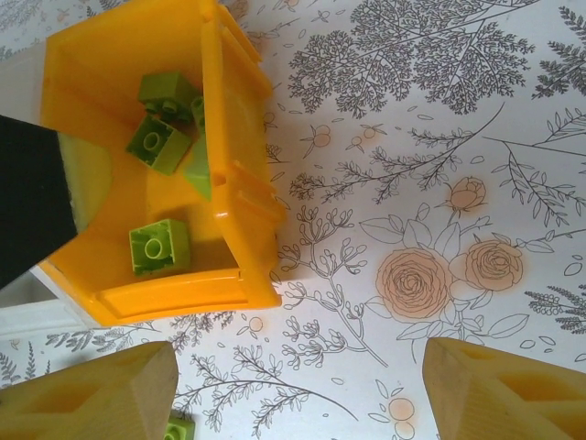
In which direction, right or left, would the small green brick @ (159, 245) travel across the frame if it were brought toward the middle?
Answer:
right
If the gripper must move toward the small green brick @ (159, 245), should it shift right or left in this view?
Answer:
left
